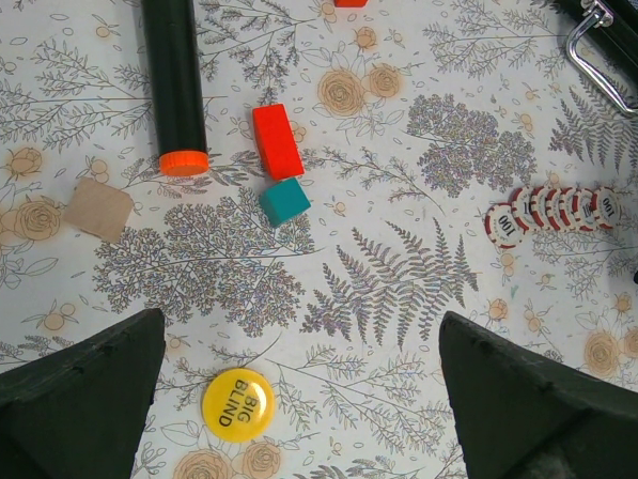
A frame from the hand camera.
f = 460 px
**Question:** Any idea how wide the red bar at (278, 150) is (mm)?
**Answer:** 26

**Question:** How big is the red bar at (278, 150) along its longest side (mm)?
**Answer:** 54

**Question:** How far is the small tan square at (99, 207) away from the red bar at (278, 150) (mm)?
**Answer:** 126

